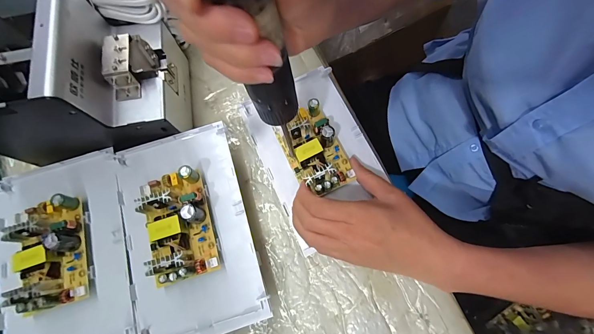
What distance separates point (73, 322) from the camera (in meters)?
0.277

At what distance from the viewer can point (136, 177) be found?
1.038ft

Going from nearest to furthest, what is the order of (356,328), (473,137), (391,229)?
(391,229) < (356,328) < (473,137)

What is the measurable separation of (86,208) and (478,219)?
514 mm

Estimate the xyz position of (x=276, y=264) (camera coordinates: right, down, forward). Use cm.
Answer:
(-2.2, 10.5, 32.3)

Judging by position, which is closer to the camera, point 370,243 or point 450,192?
point 370,243

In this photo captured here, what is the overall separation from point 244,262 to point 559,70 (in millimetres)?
301

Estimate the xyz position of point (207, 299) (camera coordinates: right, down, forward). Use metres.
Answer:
(-0.083, 0.123, 0.279)

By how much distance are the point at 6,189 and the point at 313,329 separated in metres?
0.351

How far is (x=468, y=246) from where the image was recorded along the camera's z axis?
0.274m

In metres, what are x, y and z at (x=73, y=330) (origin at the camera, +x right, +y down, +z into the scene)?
(-0.204, 0.149, 0.274)

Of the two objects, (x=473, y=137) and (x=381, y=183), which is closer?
(x=381, y=183)

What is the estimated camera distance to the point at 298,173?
33.4 centimetres

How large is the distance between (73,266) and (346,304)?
10.43 inches

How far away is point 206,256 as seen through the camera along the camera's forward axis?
277 millimetres

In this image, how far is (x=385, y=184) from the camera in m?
0.306

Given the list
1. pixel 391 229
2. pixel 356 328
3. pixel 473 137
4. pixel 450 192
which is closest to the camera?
pixel 391 229

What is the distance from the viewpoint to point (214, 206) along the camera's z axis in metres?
0.304

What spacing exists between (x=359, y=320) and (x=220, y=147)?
22.7 centimetres

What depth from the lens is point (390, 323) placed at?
0.299m

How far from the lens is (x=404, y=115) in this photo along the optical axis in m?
0.513

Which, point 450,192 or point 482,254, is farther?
point 450,192

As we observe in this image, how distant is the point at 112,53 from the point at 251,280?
0.841 ft
